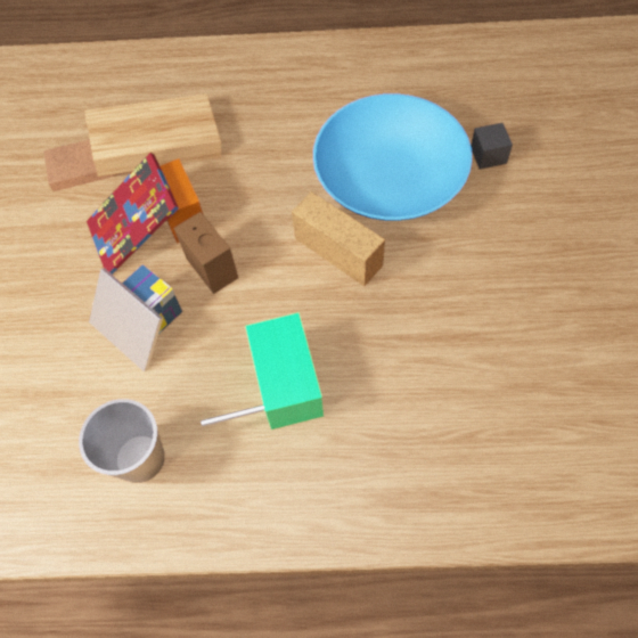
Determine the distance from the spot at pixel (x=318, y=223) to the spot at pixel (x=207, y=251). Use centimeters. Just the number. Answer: 12.5
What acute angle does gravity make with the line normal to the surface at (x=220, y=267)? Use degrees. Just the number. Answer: 90
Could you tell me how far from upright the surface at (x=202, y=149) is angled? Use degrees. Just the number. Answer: 1
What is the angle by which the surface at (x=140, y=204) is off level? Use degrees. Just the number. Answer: 35
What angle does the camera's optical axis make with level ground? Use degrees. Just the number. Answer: 63
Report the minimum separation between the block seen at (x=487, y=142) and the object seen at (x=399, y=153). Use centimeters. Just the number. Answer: 1.7
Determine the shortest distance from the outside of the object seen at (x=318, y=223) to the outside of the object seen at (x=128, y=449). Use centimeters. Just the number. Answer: 26.9
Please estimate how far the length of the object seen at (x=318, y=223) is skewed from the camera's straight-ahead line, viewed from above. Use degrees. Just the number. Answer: 45
